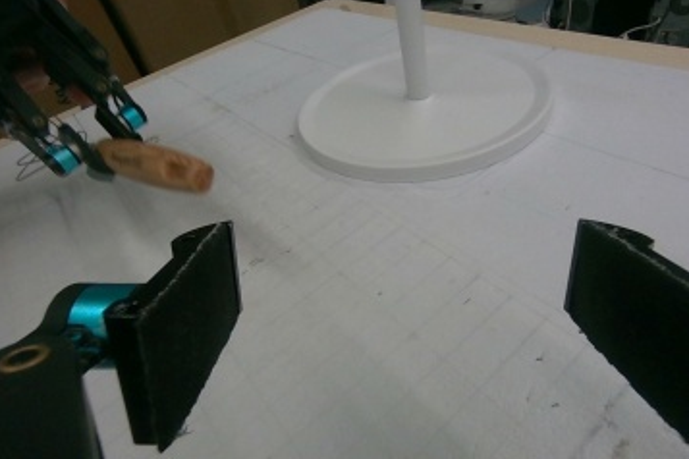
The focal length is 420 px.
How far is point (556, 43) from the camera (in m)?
0.400
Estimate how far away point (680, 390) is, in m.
0.070
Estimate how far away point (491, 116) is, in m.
0.306
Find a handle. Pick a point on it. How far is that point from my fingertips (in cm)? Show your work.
Where the fingertips would meet: pixel (391, 251), depth ≈ 11.2 cm
Handle: pixel (157, 168), depth ≈ 22.8 cm
Ahead = object depth − fingertip depth = 22.8 − 11.2 = 11.6 cm
Right of the fingertips ≈ -11.8 cm
Down from the fingertips ≈ -3.8 cm
Total distance = √(ahead² + right² + down²) = √(11.6² + (-11.8)² + (-3.8)²) = 17.0 cm
